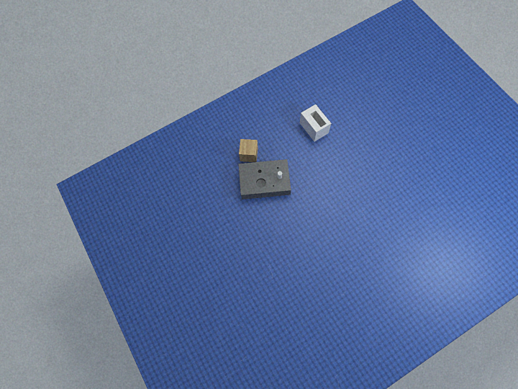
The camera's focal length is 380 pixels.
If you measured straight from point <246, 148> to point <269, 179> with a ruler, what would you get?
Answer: 0.107 meters
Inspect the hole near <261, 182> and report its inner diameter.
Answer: 0.027 meters
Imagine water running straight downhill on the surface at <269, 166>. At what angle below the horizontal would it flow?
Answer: 0 deg
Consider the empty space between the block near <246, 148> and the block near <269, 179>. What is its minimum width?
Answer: 0.015 meters
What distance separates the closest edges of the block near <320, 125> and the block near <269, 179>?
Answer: 0.106 meters
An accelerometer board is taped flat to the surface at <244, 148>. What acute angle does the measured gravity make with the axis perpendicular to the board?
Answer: 0 deg
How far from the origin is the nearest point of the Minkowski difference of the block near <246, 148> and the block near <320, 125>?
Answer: 0.144 meters
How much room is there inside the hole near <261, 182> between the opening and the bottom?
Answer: 0.008 meters
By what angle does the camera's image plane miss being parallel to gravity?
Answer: 70 deg
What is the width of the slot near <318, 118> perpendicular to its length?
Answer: 0.019 meters
